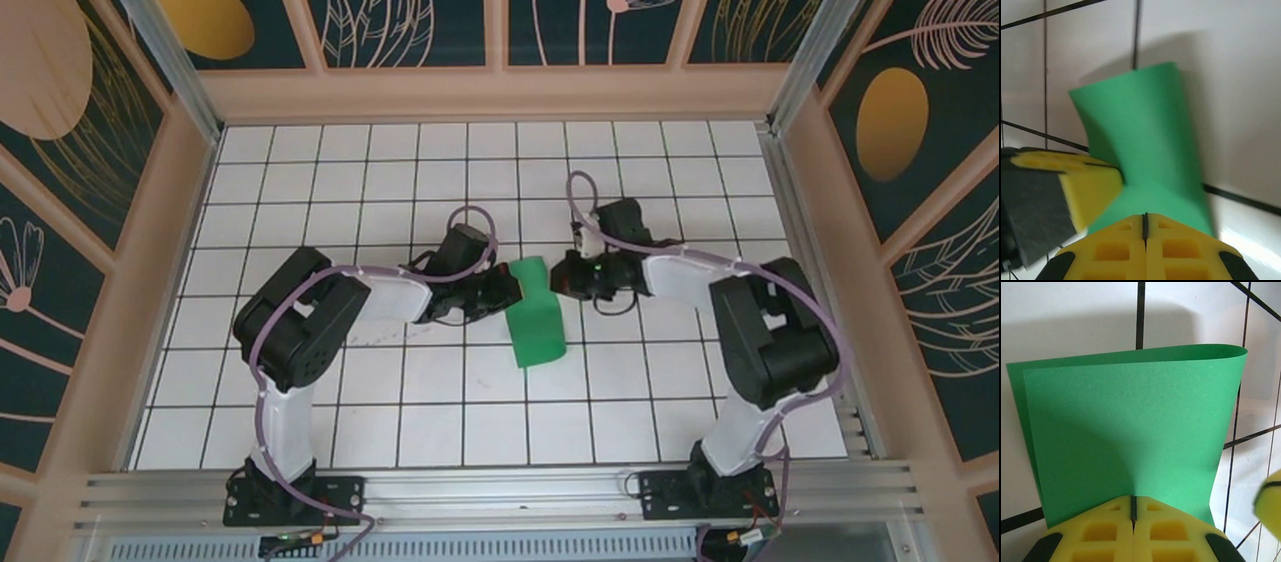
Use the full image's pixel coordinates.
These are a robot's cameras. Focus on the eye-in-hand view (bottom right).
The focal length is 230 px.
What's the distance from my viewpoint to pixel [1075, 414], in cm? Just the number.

6.1

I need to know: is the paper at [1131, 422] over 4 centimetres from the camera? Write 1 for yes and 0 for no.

1

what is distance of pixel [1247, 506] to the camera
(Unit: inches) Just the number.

7.4

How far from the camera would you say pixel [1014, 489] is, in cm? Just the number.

5.6

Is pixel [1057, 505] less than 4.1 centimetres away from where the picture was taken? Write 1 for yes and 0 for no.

0

